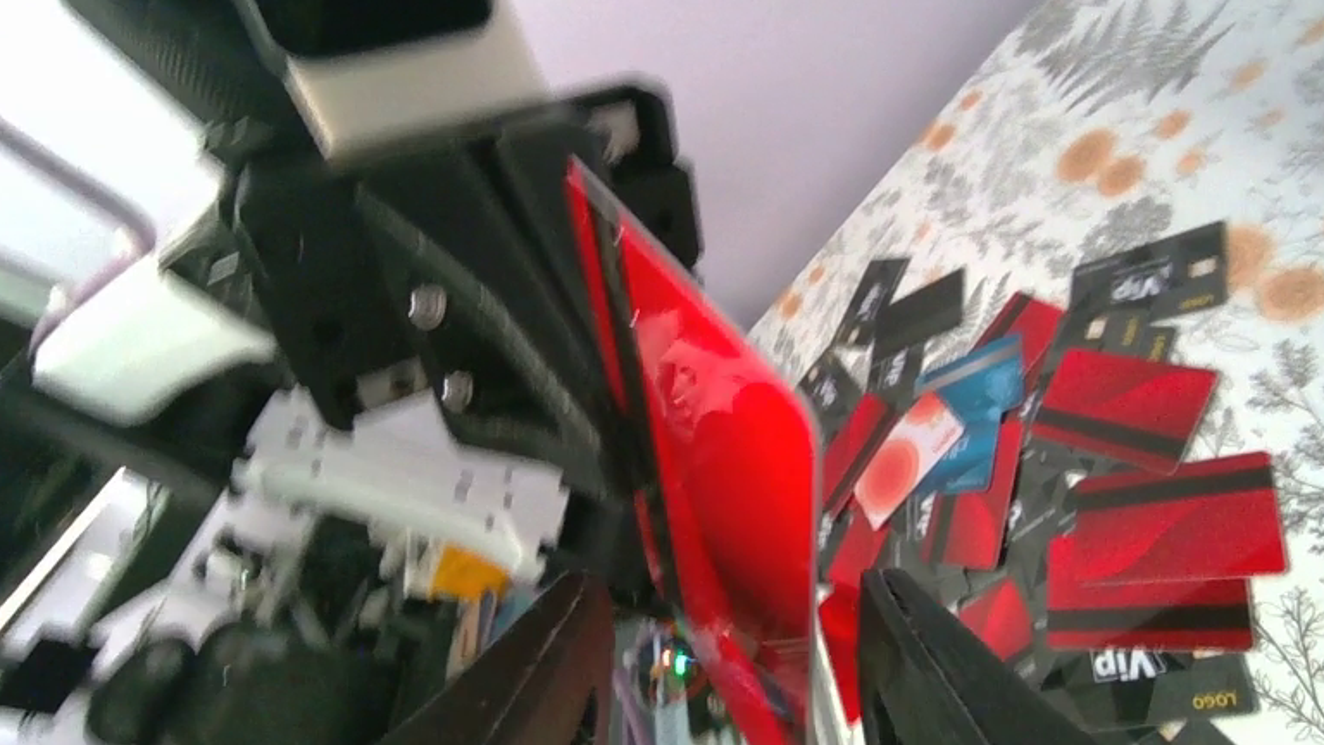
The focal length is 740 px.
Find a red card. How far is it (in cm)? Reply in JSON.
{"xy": [1124, 406], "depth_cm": 37.4}
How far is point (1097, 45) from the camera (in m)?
0.534
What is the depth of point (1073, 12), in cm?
57.8
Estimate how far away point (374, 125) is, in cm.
14.7
